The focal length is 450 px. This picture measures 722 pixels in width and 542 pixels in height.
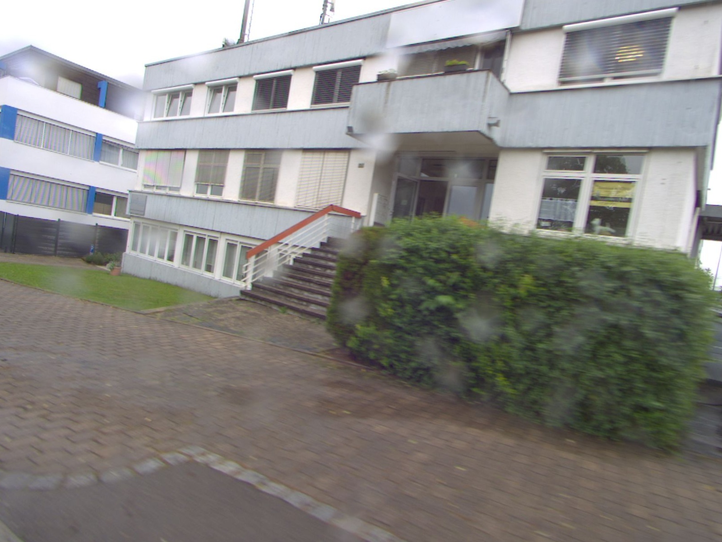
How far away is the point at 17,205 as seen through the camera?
84.2ft

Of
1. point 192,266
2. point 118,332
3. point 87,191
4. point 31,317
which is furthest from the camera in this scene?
point 87,191

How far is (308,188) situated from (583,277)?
37.9 ft

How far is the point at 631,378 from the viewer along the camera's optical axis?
15.0 ft

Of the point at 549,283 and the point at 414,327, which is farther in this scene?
the point at 414,327

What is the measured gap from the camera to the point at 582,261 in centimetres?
495

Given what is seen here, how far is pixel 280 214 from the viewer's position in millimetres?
15860

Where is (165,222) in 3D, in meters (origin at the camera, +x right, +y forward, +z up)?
(-9.01, 20.83, 2.15)

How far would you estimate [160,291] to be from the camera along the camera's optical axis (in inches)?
639

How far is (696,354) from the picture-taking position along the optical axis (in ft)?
15.0

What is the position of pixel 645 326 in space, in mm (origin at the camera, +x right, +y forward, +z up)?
(2935, 4514, -550)

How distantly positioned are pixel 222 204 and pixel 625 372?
16261 mm

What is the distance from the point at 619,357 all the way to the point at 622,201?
6258mm

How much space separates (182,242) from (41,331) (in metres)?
13.9

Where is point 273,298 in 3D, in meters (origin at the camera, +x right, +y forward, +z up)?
(-1.94, 9.95, -0.59)

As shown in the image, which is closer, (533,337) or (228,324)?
(533,337)

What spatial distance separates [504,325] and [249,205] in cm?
1340

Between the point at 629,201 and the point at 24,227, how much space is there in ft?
86.8

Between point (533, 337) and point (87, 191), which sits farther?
point (87, 191)

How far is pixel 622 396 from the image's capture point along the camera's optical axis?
460 centimetres

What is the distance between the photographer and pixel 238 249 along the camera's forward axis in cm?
1744

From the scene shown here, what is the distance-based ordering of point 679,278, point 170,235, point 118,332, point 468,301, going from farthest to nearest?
1. point 170,235
2. point 118,332
3. point 468,301
4. point 679,278

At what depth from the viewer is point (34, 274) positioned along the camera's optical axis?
15790 mm
